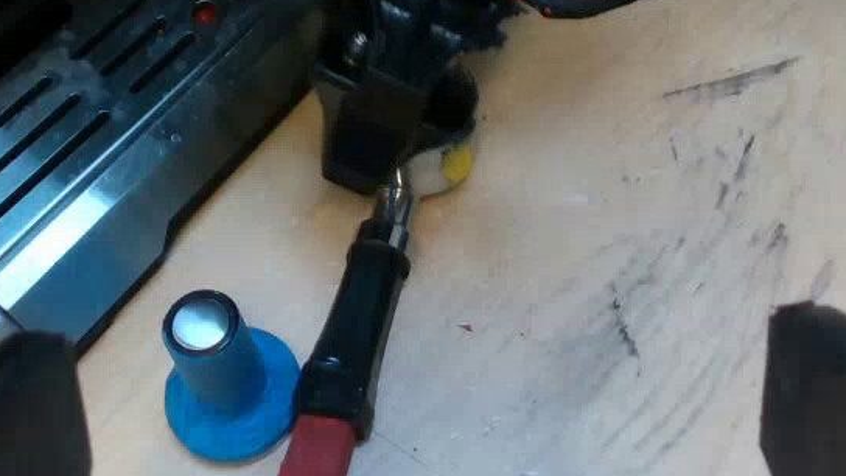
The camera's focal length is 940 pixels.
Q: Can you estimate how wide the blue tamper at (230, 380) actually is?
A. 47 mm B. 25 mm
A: A. 47 mm
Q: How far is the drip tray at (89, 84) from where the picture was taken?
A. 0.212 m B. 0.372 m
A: B. 0.372 m
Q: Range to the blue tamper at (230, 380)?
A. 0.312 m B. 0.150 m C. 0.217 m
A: A. 0.312 m
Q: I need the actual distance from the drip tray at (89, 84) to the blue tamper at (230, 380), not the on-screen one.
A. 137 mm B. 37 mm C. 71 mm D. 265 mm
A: A. 137 mm
